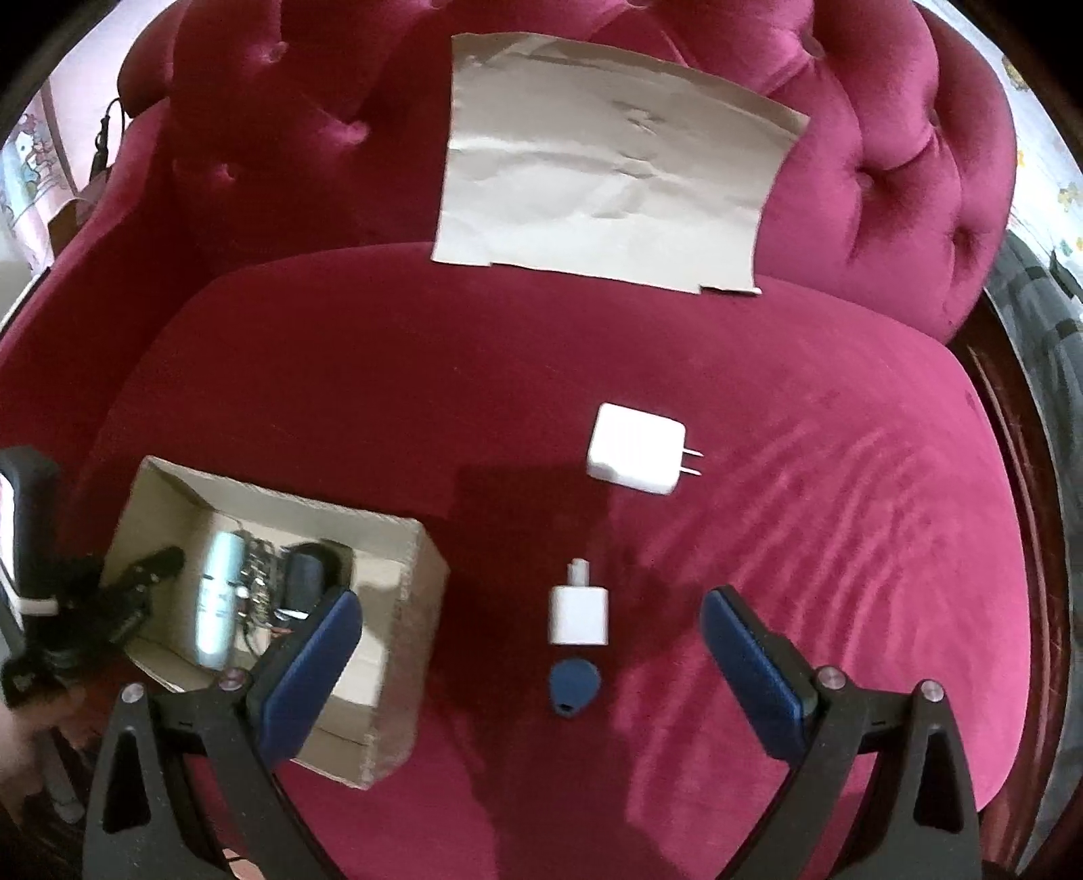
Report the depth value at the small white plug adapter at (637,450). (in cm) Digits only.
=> 23.3
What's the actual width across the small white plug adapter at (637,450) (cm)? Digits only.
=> 5.4
